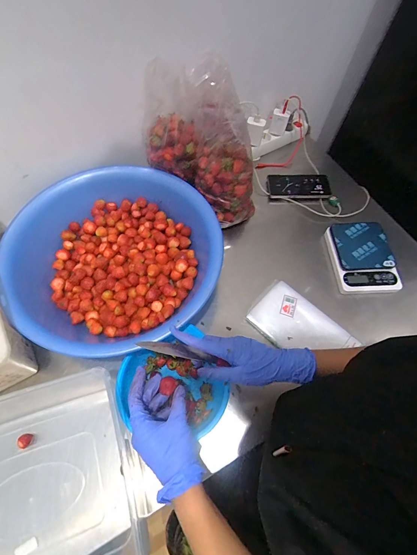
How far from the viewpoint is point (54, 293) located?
1.949ft

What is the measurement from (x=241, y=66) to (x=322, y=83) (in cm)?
19.6

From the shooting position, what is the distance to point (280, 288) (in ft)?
2.066

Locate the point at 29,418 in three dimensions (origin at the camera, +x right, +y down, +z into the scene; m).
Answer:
(-0.321, 0.252, 0.514)

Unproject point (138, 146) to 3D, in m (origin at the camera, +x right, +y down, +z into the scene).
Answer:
(-0.158, -0.294, 0.646)

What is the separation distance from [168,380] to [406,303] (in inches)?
24.48

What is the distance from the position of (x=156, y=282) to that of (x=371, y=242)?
0.511 meters

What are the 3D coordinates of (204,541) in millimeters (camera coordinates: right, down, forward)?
(-4, 260, 283)

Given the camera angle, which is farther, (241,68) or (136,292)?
(241,68)

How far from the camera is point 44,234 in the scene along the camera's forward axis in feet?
2.037

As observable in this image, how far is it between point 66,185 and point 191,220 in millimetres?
276

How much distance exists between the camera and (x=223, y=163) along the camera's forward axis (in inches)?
23.58

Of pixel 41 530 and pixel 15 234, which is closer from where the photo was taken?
pixel 41 530

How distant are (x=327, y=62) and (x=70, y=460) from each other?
0.892 meters

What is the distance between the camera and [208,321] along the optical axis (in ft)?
1.992

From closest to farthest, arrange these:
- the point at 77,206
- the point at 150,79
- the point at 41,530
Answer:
the point at 41,530 → the point at 150,79 → the point at 77,206

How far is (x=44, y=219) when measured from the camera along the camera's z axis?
0.614 metres

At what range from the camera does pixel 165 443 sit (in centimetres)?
32.6

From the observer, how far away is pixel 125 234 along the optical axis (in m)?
0.652

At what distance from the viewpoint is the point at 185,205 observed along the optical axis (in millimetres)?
630

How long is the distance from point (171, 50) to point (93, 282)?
1.725 ft

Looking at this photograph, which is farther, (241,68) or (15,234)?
(241,68)

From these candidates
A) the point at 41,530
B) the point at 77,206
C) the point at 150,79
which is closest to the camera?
the point at 41,530
